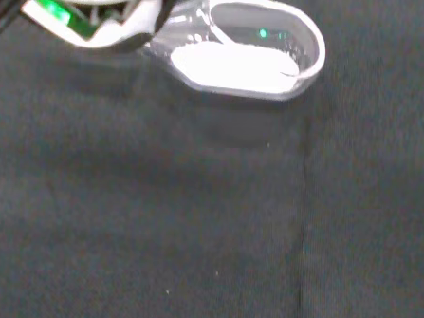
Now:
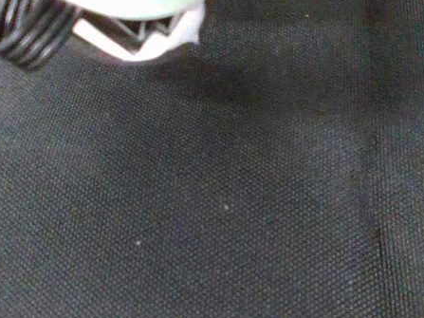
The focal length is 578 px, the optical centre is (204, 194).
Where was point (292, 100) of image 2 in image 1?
[256, 199]
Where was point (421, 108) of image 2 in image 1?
[330, 209]
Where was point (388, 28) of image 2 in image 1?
[316, 152]
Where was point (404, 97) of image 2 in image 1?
[321, 201]
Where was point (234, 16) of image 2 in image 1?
[223, 137]
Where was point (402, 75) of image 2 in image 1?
[321, 186]
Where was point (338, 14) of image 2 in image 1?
[286, 140]
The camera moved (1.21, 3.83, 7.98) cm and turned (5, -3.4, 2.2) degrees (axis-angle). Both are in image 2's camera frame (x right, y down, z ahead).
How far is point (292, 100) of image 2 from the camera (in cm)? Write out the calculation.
Match in image 1: (256, 199)
Lens distortion: small
With the camera's turn undone = (256, 199) rotated by (-5, 3.4, -2.2) degrees = (292, 247)
Parallax in y = 247 − 100 = 147 px
Pixels from centre = 247 − 194 = 53 px
Depth = (focal length × move down − pixels from centre × move ahead) ÷ parallax = (578 × 3.83 − 53 × 7.98) ÷ 147 = (2213.74 − 422.94) ÷ 147 = 1790.8 ÷ 147 = 12.2 cm
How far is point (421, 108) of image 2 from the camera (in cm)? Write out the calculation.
Match in image 1: (330, 209)
Lens distortion: small
With the camera's turn undone = (330, 209) rotated by (-5, 3.4, -2.2) degrees = (369, 255)
Parallax in y = 255 − 108 = 147 px
Pixels from centre = 255 − 194 = 61 px
Depth = (focal length × move down − pixels from centre × move ahead) ÷ parallax = (578 × 3.83 − 61 × 7.98) ÷ 147 = (2213.74 − 486.78) ÷ 147 = 1726.96 ÷ 147 = 11.7 cm
